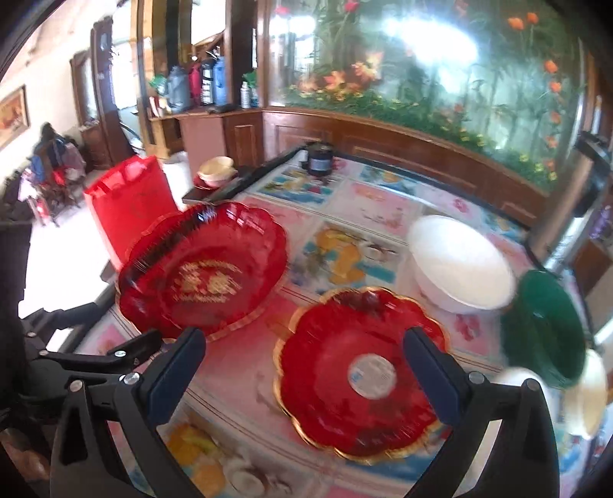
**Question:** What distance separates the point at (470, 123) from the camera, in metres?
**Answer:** 0.786 m

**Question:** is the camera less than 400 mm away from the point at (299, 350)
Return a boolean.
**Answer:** true

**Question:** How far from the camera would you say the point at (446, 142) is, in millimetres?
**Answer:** 876 mm

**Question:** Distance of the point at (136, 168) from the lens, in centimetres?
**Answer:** 54.3 cm

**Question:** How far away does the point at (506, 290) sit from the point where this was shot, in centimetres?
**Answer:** 19.5 cm

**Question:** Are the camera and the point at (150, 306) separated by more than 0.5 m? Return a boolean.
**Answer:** false

